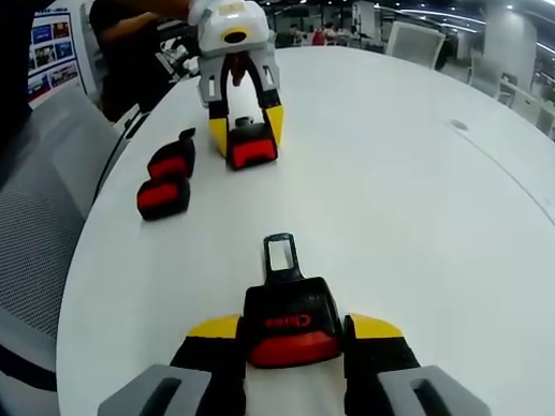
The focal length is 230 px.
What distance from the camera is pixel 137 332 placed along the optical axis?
0.128 m

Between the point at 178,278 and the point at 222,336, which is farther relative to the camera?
the point at 178,278

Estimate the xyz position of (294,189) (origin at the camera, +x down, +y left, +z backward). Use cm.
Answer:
(-1.9, -1.7, -22.6)

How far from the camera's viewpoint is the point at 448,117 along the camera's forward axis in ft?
1.160

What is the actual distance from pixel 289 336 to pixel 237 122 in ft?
0.983

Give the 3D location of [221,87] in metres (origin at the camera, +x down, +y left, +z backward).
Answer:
(-0.142, 0.066, -0.234)

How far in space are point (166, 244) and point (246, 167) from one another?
0.126 meters

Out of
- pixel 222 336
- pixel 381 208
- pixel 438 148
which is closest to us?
pixel 222 336

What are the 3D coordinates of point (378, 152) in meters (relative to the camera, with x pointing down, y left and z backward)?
(-0.073, -0.129, -0.268)

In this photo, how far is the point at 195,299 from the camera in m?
0.148

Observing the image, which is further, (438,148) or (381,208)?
(438,148)

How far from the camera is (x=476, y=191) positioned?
20.4 centimetres

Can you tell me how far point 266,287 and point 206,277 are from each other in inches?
2.49

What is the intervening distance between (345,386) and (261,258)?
11.0 cm

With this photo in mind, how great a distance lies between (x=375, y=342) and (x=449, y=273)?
11.7 cm

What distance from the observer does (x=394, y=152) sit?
0.267 meters

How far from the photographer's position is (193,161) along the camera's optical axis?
0.269 metres

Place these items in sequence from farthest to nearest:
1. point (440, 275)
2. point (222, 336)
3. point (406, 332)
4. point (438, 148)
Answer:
point (438, 148) → point (440, 275) → point (406, 332) → point (222, 336)

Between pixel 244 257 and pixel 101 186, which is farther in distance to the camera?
pixel 101 186

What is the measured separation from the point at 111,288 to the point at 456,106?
2.423 ft

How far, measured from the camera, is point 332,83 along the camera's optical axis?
49.8 centimetres

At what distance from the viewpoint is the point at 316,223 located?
0.190 meters

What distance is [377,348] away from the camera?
6.9 cm
